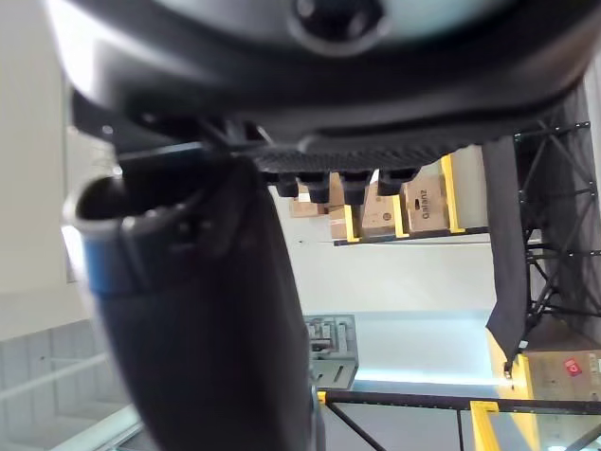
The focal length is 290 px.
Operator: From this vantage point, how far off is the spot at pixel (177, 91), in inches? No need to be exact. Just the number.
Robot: 2
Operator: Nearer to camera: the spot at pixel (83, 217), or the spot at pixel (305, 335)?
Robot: spot at pixel (83, 217)
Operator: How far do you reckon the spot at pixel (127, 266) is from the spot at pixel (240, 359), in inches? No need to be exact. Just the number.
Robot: 1
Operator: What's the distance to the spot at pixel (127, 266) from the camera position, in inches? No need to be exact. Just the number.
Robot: 2
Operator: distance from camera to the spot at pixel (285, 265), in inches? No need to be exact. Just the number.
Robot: 3
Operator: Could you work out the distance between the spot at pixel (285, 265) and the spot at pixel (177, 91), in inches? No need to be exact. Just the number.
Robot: 2
